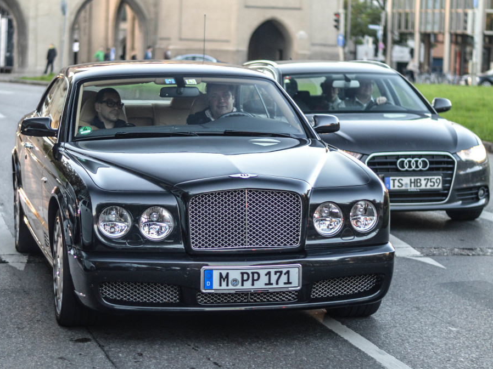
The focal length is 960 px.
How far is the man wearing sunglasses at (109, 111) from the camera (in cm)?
599.6
